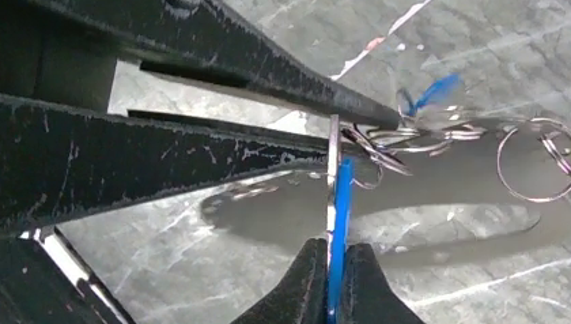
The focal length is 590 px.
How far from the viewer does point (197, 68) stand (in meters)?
0.123

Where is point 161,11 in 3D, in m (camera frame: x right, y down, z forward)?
(-0.022, -0.027, 0.111)

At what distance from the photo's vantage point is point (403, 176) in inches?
10.74

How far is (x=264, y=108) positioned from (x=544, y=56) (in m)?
0.131

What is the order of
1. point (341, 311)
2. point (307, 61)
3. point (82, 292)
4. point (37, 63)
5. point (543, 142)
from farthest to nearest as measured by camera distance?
point (82, 292), point (307, 61), point (543, 142), point (37, 63), point (341, 311)

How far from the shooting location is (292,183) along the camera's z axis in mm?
287

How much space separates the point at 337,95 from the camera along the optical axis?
0.147 m

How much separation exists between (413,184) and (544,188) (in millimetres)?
60

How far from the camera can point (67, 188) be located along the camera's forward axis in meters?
0.101

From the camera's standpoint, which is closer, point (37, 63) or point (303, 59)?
point (37, 63)

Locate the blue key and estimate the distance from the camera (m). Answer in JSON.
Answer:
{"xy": [340, 195], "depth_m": 0.136}

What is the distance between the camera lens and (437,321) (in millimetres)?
276

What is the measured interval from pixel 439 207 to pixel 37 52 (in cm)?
19.6

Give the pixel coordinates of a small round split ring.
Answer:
(537, 158)

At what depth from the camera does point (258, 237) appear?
0.294 metres

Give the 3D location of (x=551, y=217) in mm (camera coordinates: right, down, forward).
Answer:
(122, 25, 257)

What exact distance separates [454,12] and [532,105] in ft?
0.178

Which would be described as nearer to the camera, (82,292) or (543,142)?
(543,142)

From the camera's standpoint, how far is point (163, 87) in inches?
11.75
